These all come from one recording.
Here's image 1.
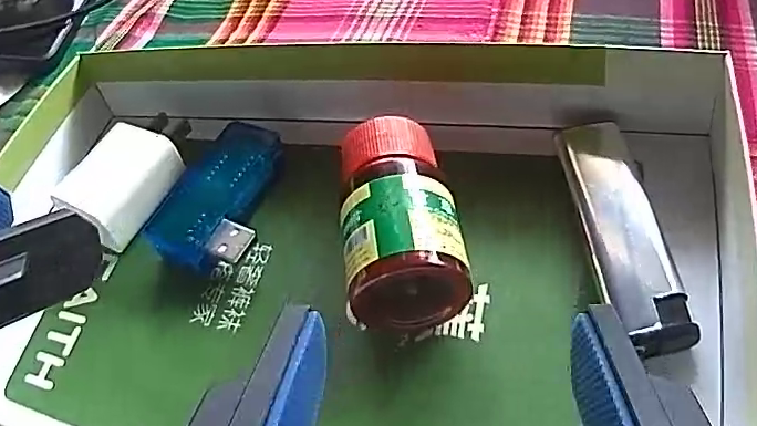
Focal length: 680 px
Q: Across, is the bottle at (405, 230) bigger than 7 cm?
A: no
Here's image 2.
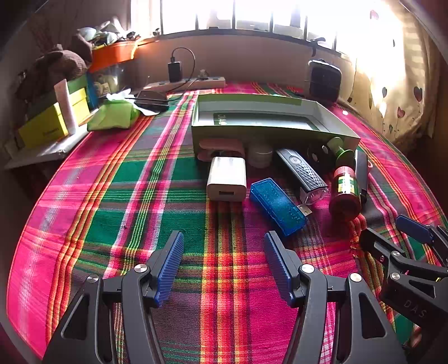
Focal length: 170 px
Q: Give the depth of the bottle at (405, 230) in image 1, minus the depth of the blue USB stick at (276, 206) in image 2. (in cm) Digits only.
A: 3.4
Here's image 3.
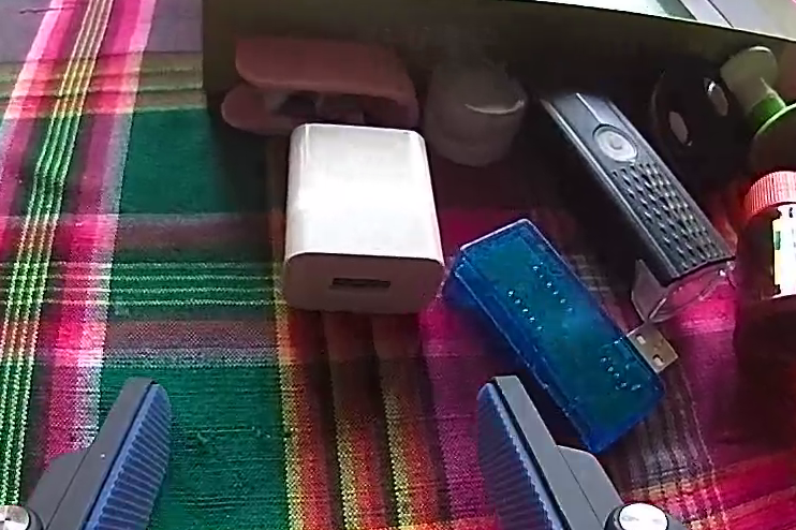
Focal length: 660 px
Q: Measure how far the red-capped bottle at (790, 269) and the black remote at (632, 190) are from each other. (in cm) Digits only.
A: 4.5
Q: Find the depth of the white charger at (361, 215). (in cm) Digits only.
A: 13.7
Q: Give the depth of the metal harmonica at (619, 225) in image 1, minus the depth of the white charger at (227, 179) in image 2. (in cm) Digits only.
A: 4.0
